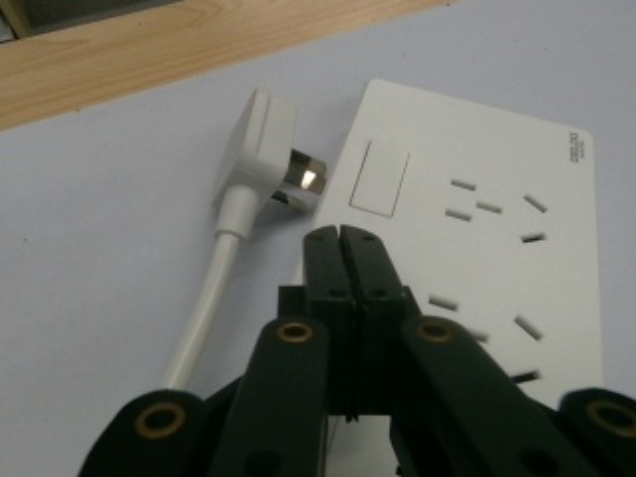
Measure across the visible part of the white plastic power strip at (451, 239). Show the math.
Physical size: about 8.4 cm
Edge pixels: (320, 207), (596, 275)
Apparent size = sqrt((596 - 320)^2 + (275 - 207)^2) = 284 px
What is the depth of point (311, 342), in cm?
6.8
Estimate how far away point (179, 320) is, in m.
0.140
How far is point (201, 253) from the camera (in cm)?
15.3
